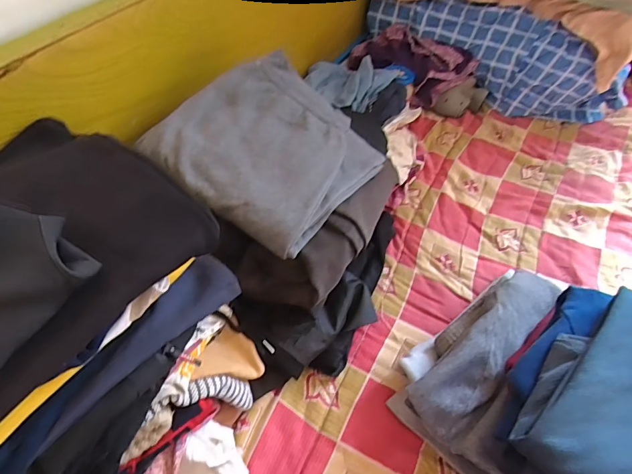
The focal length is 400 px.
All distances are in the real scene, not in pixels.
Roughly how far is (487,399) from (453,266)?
0.843 ft

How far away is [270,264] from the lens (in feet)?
1.661

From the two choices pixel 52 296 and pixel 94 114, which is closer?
pixel 52 296

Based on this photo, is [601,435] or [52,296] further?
[601,435]

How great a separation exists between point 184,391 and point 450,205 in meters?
0.574

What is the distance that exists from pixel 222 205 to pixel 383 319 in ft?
1.049

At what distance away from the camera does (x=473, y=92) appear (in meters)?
0.931

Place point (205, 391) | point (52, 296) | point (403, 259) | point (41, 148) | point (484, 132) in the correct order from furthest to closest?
point (484, 132) > point (403, 259) > point (205, 391) > point (41, 148) > point (52, 296)

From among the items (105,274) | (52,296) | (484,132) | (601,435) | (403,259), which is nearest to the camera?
(52,296)

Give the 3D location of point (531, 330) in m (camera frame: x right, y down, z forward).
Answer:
(0.287, 0.124, 0.538)

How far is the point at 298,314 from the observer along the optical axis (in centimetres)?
57.0

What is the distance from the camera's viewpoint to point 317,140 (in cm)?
52.5

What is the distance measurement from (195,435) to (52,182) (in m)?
0.319

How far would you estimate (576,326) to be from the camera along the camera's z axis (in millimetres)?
443

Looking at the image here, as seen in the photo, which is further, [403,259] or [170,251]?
[403,259]

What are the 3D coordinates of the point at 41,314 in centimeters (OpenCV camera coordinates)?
(-18.2, 5.1, 26.9)

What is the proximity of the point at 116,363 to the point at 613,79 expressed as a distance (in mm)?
976

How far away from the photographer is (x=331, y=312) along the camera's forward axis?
575 mm

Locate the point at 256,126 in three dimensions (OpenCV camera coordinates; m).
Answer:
(-0.077, -0.141, 0.519)

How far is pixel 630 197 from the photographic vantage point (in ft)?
2.567

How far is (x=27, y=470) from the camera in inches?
11.88

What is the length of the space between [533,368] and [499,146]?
1.913 feet

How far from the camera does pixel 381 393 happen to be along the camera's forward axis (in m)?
0.571
